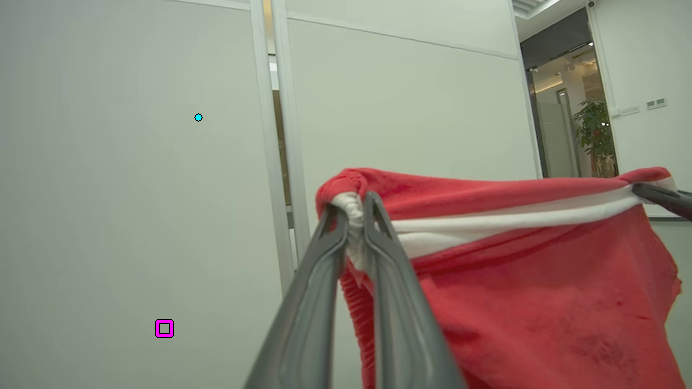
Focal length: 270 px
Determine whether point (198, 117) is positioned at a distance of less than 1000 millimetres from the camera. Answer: Yes
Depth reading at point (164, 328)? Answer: 502 millimetres
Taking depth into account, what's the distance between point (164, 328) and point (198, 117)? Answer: 439 millimetres
